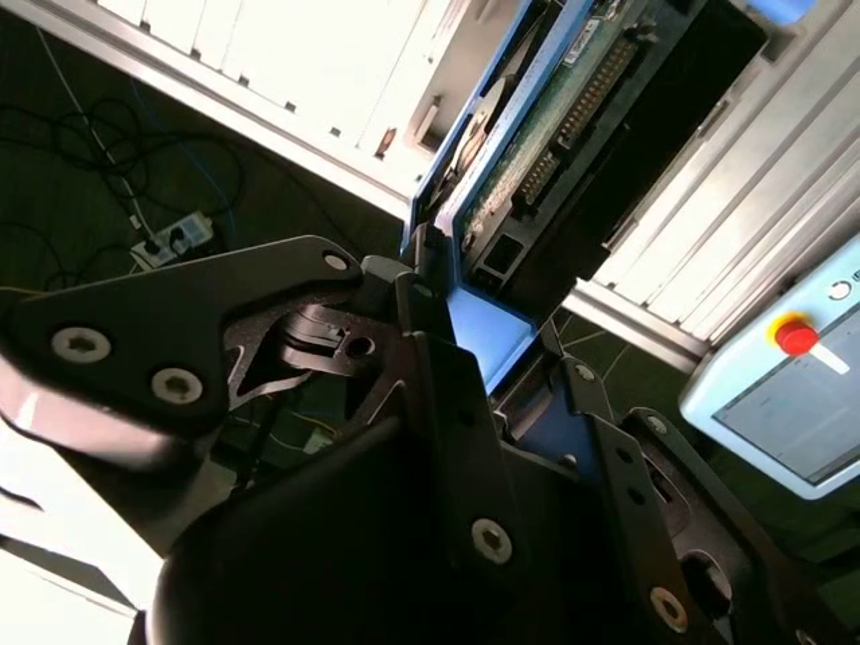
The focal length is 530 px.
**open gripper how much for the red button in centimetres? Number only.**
2.9

